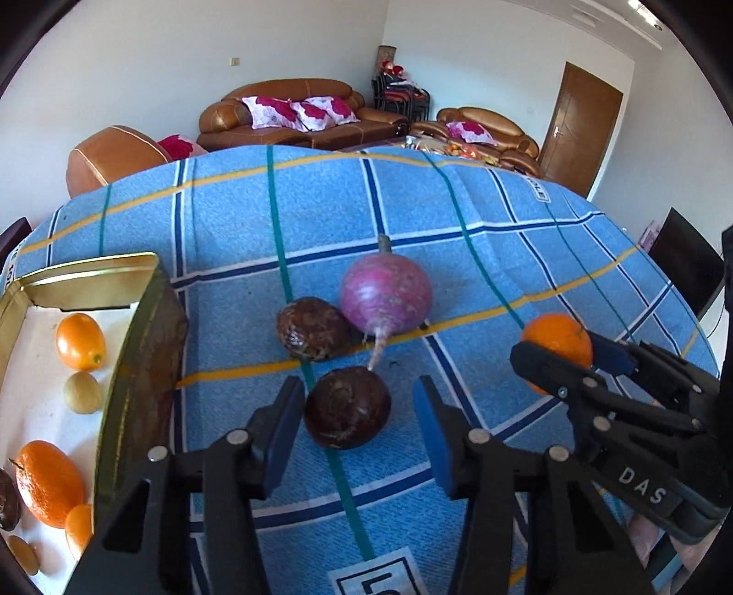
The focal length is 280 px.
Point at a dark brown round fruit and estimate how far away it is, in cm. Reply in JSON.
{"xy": [347, 407], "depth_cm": 10.9}
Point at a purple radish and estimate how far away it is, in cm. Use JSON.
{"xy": [386, 293], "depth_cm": 13.8}
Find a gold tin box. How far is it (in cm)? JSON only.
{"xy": [137, 347], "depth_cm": 9.4}
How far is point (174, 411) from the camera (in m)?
0.120
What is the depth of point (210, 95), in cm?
160.2
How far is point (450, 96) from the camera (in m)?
2.824
